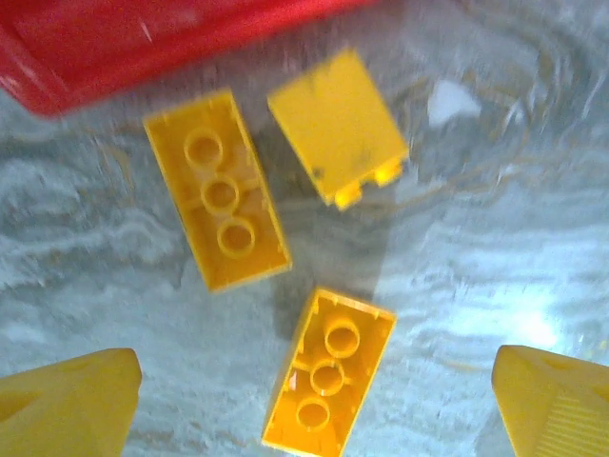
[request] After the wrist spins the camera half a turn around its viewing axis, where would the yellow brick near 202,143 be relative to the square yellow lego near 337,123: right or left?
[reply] Right.
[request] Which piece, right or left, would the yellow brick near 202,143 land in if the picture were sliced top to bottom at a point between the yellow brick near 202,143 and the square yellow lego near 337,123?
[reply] Left.
